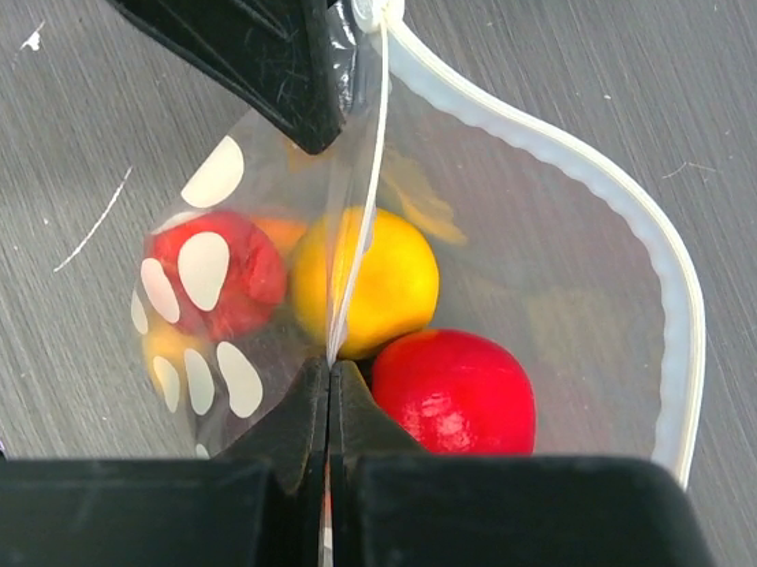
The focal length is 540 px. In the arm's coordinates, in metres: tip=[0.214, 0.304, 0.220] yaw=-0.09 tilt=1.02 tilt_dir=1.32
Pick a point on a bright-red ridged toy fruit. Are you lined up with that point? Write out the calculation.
Bright-red ridged toy fruit: at (451, 387)
Where the gripper would land if lowered vertically: (253, 370)
Offset right in the picture ≈ 0.065 m
Offset up in the picture ≈ -0.007 m
Picture right, in the arm's axes = (cos(yaw), sin(yaw)) = (cos(-0.09), sin(-0.09)) = (0.996, -0.090)
Picture up, in the arm's axes = (-sin(yaw), cos(yaw)) = (0.090, 0.996)
Move = offset right × picture right + offset up × picture up = 0.065 × (0.996, -0.090) + (-0.007) × (0.090, 0.996) = (0.064, -0.013) m
New position = tip + move = (0.214, 0.304) + (0.064, -0.013) = (0.278, 0.291) m
Distance to move = √(0.064² + (-0.013)²) = 0.065 m
Lined up (within 0.02 m)? 0.065 ≥ 0.02, so no
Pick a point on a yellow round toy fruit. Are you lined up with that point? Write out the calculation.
Yellow round toy fruit: at (394, 299)
Where the gripper would land if lowered vertically: (253, 370)
Offset right in the picture ≈ 0.054 m
Offset up in the picture ≈ 0.033 m
Picture right, in the arm's axes = (cos(yaw), sin(yaw)) = (cos(-0.09), sin(-0.09)) = (0.996, -0.090)
Picture up, in the arm's axes = (-sin(yaw), cos(yaw)) = (0.090, 0.996)
Move = offset right × picture right + offset up × picture up = 0.054 × (0.996, -0.090) + 0.033 × (0.090, 0.996) = (0.057, 0.028) m
New position = tip + move = (0.214, 0.304) + (0.057, 0.028) = (0.271, 0.332) m
Distance to move = √(0.057² + 0.028²) = 0.064 m
Lined up (within 0.02 m)? 0.064 ≥ 0.02, so no
